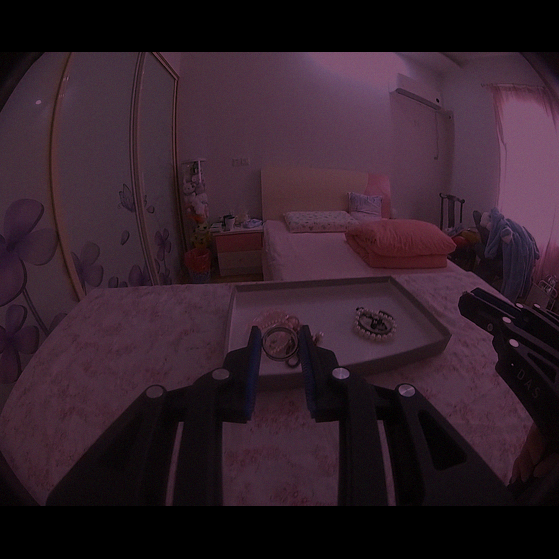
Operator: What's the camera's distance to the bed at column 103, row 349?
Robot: 0.9 feet
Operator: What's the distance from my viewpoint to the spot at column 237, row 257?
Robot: 6.8 feet
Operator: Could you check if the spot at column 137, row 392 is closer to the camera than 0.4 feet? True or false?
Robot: false
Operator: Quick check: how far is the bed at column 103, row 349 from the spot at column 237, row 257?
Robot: 6.0 feet
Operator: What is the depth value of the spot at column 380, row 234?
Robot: 4.0 feet
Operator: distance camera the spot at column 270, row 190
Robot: 6.9 feet
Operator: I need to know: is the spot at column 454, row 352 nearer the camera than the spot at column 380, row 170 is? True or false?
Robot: true
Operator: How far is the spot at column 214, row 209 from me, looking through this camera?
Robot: 7.2 feet
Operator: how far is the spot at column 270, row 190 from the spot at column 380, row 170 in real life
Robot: 4.4 feet
